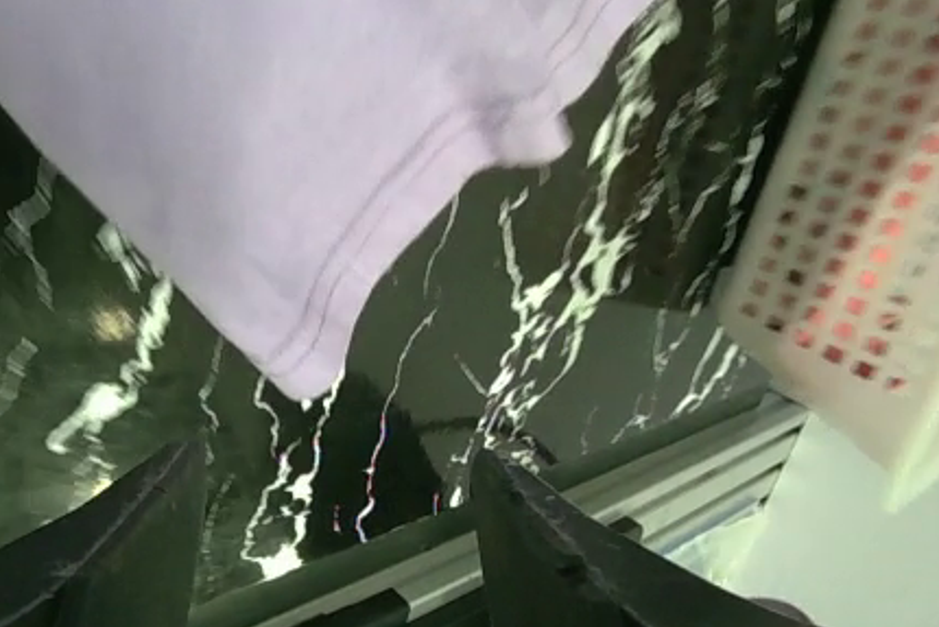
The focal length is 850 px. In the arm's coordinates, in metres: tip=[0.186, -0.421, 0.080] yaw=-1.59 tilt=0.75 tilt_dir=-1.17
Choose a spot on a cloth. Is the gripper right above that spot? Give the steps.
Cloth: pixel (269, 40)
Spot straight below the gripper: (136, 315)
Gap right in the image: about 0.037 m
Gap up in the image: about 0.057 m
Image right, in the arm's axes = (cos(yaw), sin(yaw)) = (cos(-1.59), sin(-1.59)) = (-0.019, -1.000)
Image up, in the arm's axes = (-sin(yaw), cos(yaw)) = (1.000, -0.019)
Move = gap right * image right + gap up * image up = 0.037 * (-0.019, -1.000) + 0.057 * (1.000, -0.019) = (0.056, -0.038) m
Goal = tip + move = (0.186, -0.421) + (0.056, -0.038) = (0.242, -0.459) m
Distance to move = sqrt(0.056^2 + (-0.038)^2) = 0.068 m
Lined up (within 0.02 m)? 0.068 >= 0.02, so no
